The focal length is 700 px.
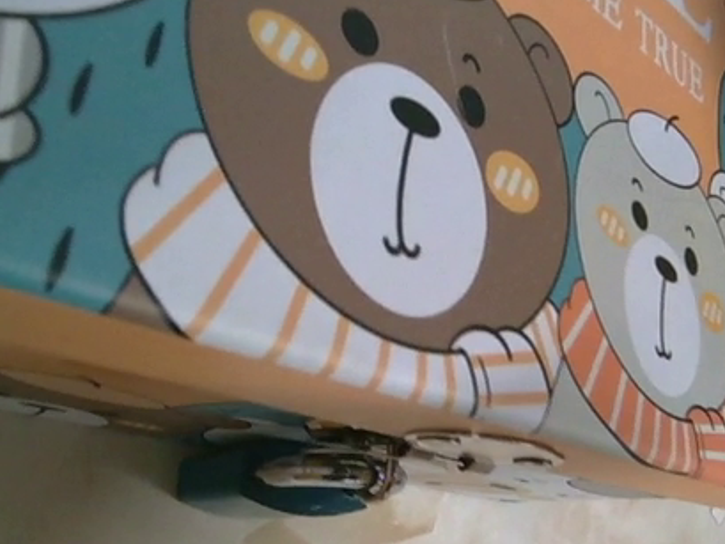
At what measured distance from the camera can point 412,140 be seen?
7.1cm

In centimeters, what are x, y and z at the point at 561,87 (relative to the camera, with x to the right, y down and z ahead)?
(2.6, -2.4, 9.2)

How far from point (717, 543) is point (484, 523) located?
0.375 feet

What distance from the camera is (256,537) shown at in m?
0.13

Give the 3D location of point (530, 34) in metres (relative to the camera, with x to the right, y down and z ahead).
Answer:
(0.022, -0.030, 0.091)

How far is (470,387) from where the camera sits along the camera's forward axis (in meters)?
0.07

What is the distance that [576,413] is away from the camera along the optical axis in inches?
3.00

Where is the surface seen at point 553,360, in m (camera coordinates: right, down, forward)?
(0.021, 0.010, 0.076)

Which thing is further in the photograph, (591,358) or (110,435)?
(110,435)

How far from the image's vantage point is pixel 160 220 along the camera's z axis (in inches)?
2.09

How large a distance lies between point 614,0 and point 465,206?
0.06 meters

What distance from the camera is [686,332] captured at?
9.6 cm

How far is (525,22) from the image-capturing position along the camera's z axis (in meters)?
0.09

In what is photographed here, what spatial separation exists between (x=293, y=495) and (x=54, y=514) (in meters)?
0.04

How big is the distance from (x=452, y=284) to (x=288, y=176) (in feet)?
0.07

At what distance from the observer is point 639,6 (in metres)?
0.11

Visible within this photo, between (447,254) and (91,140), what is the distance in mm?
34

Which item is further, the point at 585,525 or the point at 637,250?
the point at 585,525

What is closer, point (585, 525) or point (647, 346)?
point (647, 346)

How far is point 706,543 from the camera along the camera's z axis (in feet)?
0.72

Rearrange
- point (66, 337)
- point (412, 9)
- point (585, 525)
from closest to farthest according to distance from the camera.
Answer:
1. point (66, 337)
2. point (412, 9)
3. point (585, 525)

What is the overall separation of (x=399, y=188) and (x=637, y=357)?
1.61 inches

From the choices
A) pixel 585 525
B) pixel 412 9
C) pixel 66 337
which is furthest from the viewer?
pixel 585 525
